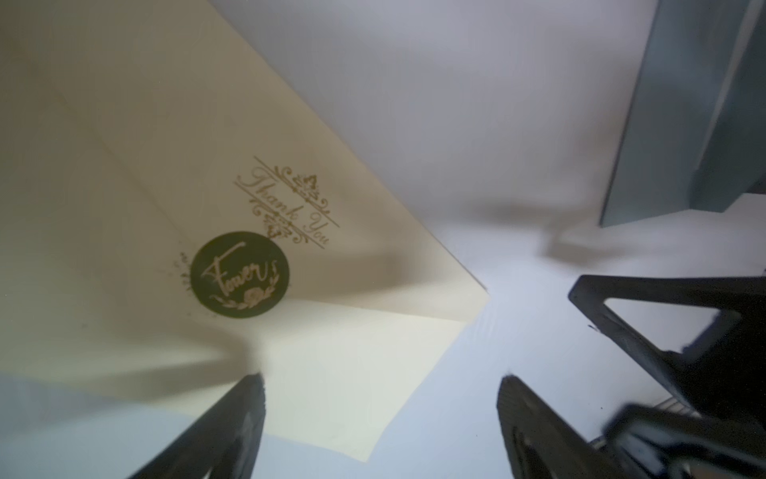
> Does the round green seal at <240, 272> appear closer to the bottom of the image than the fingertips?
no
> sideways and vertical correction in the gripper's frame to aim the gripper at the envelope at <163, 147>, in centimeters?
6.1 cm to the left, 7.6 cm up
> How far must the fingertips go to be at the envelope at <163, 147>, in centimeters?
9.9 cm
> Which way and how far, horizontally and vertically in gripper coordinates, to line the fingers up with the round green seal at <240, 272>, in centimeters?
4.9 cm to the left, 3.7 cm up
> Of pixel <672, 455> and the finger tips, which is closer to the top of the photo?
the finger tips
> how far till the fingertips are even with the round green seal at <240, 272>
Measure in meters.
0.015 m
